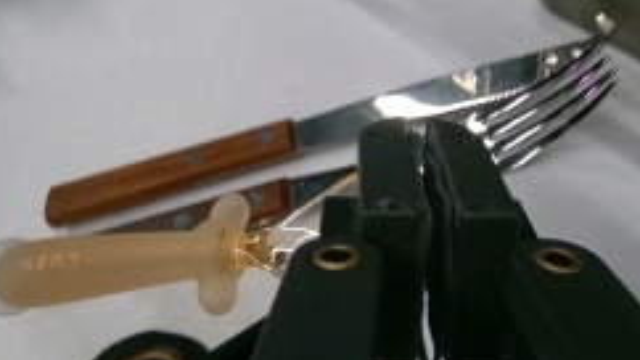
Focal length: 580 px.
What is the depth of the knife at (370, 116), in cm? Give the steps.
Actual span ≈ 19.0 cm
Opposite edges: (46, 208), (573, 60)
Span in the image = √((573 − 46)² + (208 − 60)²) = 547 px
Depth = focal length × actual span ÷ span in the image = 580 × 19.0 ÷ 547 = 20.1 cm
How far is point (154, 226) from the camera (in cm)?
19.0
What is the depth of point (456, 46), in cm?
20.4
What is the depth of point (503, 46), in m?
0.197
